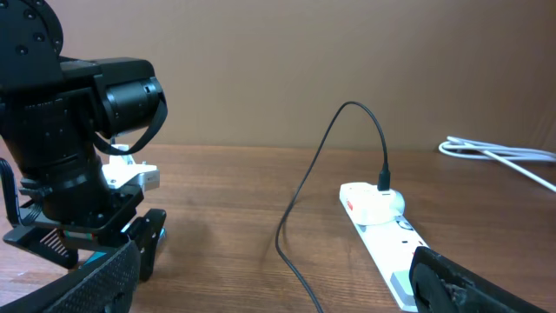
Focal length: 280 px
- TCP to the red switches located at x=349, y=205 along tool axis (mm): 252
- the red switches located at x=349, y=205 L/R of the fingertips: right
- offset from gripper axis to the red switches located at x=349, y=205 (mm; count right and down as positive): (100, 151)
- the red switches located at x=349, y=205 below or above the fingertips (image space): above
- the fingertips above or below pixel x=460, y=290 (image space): above
